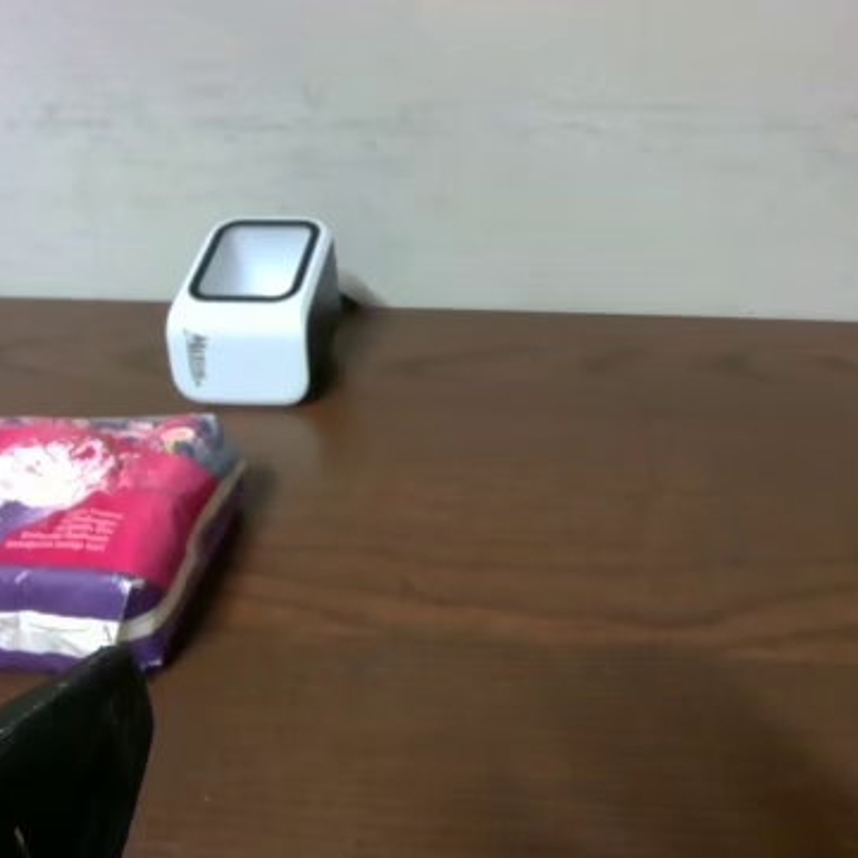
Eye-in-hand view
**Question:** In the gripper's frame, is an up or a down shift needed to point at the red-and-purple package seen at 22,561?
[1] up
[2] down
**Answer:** 2

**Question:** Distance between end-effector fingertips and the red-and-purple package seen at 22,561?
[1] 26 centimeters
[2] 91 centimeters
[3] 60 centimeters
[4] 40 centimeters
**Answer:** 1

